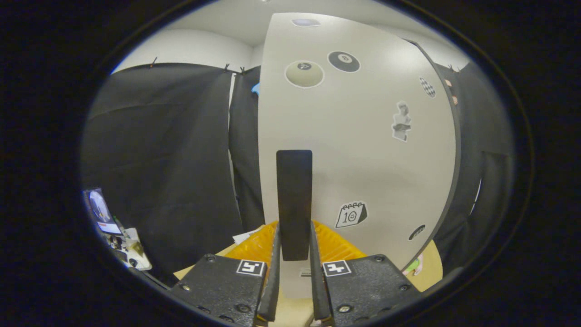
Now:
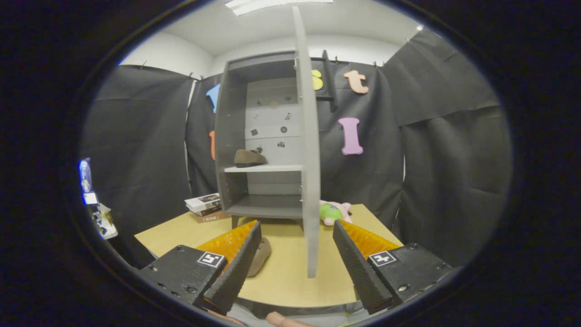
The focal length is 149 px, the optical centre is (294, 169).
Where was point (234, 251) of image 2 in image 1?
on the gripper
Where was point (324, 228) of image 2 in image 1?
hidden
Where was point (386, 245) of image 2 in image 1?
on the gripper
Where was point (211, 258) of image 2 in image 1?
on the gripper
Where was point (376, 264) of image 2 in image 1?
on the gripper
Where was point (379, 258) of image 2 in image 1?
on the gripper
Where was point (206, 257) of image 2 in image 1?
on the gripper
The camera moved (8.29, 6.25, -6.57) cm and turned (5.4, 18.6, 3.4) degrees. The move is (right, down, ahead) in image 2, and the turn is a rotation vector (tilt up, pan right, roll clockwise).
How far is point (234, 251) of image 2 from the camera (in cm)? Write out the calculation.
In image 1: it moves with the camera, so can't triangulate
Estimated depth ~ 8.9 cm
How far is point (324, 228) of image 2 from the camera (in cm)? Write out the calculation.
In image 1: hidden, so can't triangulate
Estimated depth ~ 48.6 cm
